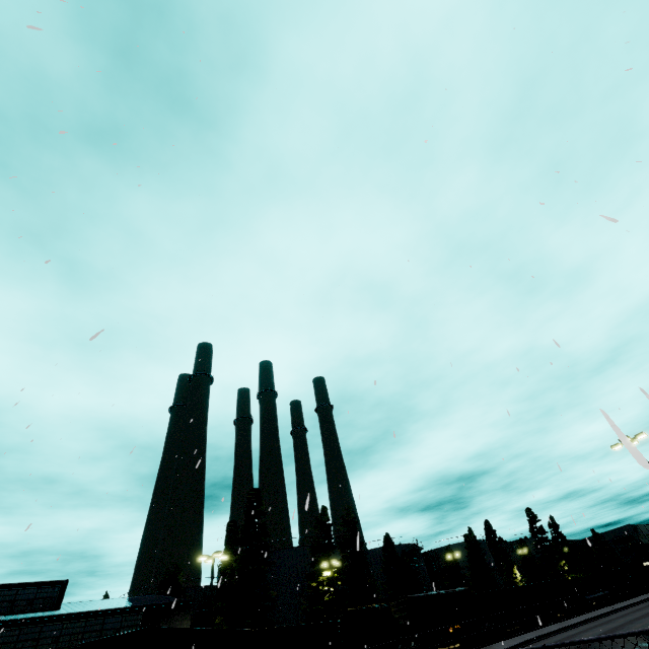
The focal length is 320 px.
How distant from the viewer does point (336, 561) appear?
38.2 metres

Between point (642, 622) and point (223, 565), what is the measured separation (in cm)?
4032

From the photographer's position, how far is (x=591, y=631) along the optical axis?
28.2m

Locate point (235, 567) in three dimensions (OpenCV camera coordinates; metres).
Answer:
(-10.89, 29.80, 39.81)

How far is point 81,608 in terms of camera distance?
26.5 meters

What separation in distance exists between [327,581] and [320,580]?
763mm

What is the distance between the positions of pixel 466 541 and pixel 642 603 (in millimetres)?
24141

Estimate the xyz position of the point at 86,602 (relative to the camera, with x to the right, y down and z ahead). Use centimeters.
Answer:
(-2313, 2707, 3156)

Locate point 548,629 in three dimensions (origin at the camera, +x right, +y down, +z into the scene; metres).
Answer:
(24.94, 33.98, 36.19)

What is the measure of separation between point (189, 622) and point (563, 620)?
161ft

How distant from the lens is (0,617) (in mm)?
24094

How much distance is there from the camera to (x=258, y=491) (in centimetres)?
4384

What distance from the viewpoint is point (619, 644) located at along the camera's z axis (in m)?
19.8

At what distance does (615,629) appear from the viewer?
85.0 ft

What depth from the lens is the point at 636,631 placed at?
314 centimetres

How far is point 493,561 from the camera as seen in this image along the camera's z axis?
68.6 meters
